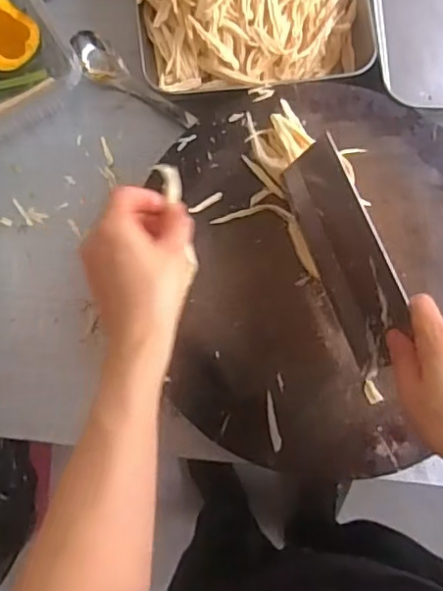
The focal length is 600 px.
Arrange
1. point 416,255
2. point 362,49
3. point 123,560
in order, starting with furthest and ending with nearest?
point 362,49
point 416,255
point 123,560

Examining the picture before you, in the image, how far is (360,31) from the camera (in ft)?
1.954

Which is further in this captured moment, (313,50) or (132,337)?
(313,50)

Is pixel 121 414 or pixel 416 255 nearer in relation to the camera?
pixel 121 414

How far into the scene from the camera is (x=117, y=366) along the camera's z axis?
0.391m

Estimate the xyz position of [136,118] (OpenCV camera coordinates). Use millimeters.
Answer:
(-90, -188, 611)

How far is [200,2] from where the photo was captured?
542 millimetres

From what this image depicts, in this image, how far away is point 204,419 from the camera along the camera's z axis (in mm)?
528

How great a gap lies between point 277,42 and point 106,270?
0.325 m

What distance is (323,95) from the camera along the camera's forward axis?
560 millimetres

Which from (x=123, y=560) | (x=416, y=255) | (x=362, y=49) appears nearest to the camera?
(x=123, y=560)

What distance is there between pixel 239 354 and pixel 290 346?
44 mm

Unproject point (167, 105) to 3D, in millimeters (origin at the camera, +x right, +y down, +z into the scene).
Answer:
(-57, -200, 606)

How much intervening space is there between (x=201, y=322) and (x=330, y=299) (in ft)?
0.372

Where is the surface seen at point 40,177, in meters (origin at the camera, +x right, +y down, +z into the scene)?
(-0.188, -0.124, 0.607)

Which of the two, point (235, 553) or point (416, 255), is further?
point (235, 553)

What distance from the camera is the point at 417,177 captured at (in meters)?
0.546

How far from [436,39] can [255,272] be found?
0.330 metres

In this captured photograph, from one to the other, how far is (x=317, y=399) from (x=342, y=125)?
24.9 cm

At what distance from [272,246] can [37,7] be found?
13.52 inches

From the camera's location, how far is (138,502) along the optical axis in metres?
0.388

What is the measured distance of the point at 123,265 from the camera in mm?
404

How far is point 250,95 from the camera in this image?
1.834 feet
